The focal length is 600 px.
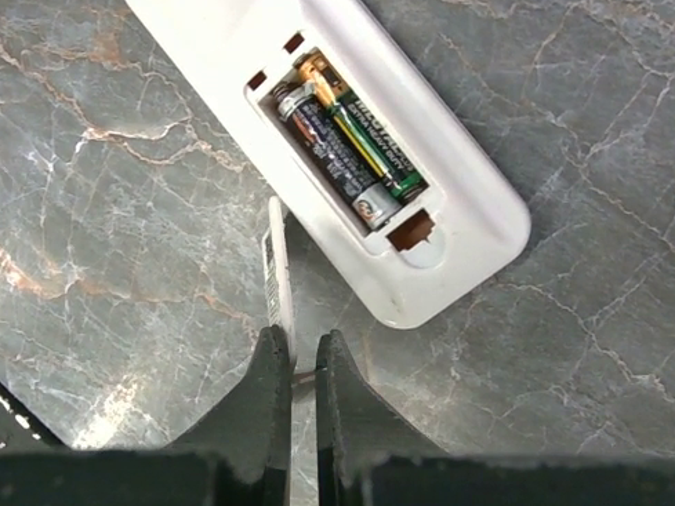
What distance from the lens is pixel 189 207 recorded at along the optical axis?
19.1 centimetres

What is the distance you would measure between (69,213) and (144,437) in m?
0.085

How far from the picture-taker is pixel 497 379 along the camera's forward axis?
173 millimetres

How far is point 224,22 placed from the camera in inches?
6.14

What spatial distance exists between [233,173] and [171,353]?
0.221 feet

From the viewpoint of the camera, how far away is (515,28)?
155 mm

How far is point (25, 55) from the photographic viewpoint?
198mm

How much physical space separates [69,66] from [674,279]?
0.191 metres

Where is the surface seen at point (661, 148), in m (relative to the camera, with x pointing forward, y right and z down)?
(0.151, 0.080, -0.026)

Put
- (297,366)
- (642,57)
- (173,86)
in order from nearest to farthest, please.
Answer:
(297,366) → (642,57) → (173,86)

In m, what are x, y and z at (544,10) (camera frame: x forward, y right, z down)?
(0.153, 0.052, -0.061)

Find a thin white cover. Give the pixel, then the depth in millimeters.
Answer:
(280, 265), 154 millimeters

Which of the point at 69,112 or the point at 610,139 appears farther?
the point at 69,112

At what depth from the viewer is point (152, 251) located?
19.8cm

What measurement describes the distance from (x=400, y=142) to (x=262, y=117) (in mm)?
37

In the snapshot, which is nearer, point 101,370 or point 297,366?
point 297,366

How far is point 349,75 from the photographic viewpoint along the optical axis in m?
0.148

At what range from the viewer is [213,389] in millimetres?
201
